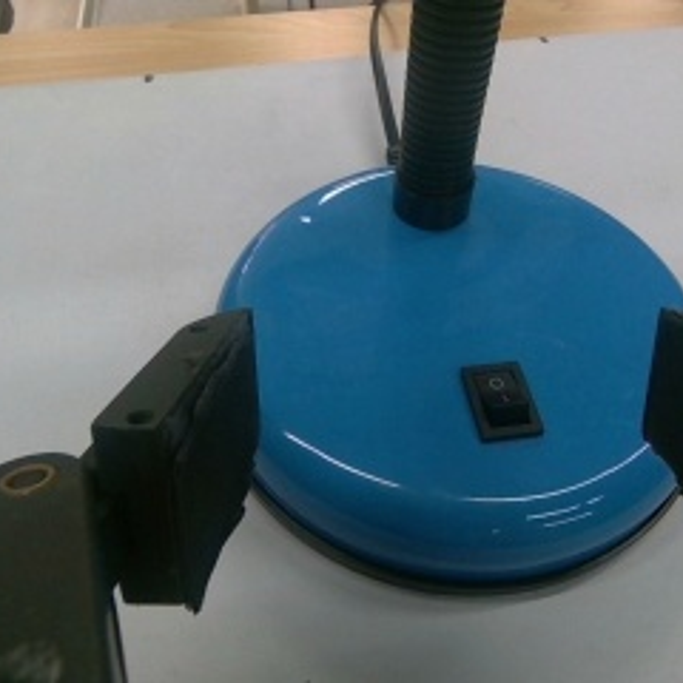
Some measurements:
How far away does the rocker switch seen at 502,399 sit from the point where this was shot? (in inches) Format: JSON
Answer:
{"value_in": 5.8}
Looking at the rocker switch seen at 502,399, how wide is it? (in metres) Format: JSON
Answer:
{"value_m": 0.014}
